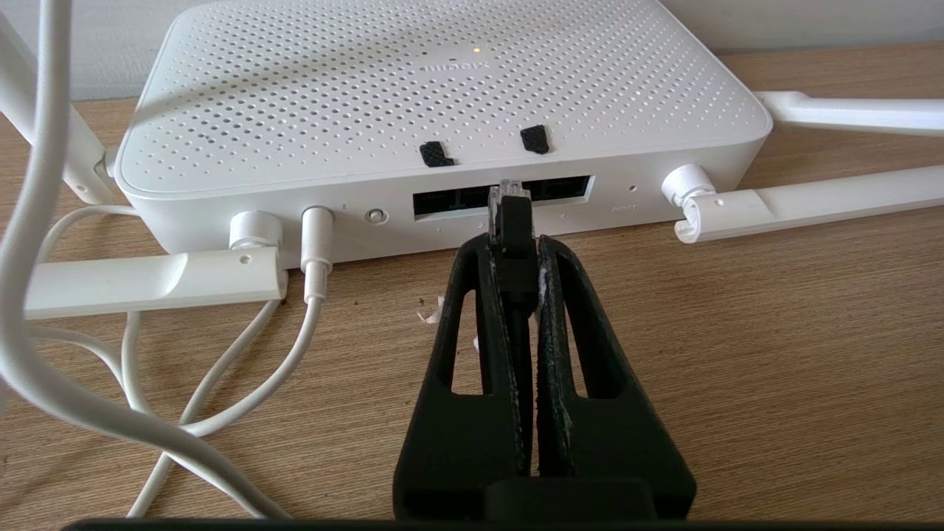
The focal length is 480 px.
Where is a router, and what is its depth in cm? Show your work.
Location: (443, 95)
Edge pixels: (127, 130), (770, 130)
Apparent span = 770 - 127 = 643 px
Physical span ≈ 19.6 cm
Distance from the camera = focal length * physical span / apparent span = 480 * 19.6 / 643 = 14.6 cm
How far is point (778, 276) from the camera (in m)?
0.154
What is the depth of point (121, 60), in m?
0.198
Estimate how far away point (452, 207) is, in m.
0.147
